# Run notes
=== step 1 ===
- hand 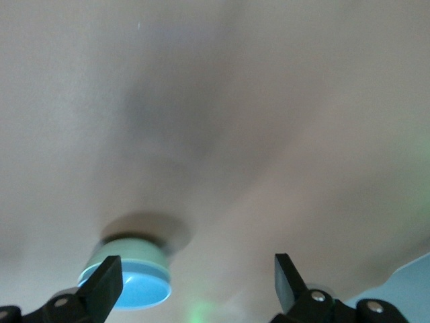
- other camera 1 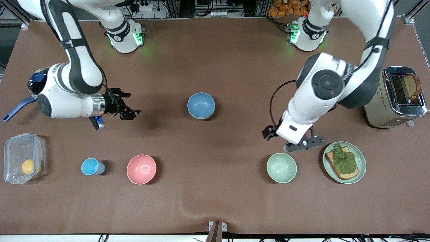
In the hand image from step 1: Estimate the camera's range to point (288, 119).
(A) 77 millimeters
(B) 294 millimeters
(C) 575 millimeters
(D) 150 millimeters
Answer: (B) 294 millimeters
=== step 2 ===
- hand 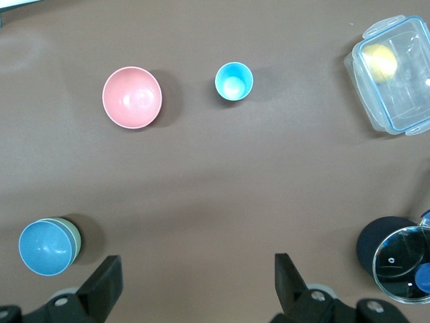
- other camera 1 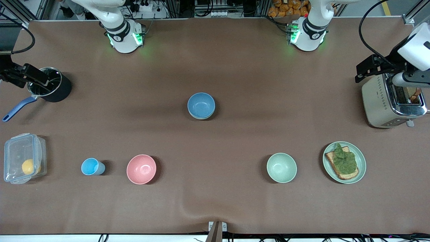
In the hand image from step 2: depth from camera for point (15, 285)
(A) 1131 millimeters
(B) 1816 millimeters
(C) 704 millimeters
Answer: (C) 704 millimeters
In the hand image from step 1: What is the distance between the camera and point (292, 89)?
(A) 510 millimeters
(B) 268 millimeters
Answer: (B) 268 millimeters
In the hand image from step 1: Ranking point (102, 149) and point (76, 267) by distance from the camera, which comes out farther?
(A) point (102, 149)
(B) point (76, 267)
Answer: (B) point (76, 267)
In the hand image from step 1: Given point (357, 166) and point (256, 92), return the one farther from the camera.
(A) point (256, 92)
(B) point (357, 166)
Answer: (B) point (357, 166)
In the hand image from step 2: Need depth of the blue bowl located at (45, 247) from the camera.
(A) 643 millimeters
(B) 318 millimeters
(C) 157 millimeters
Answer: (A) 643 millimeters
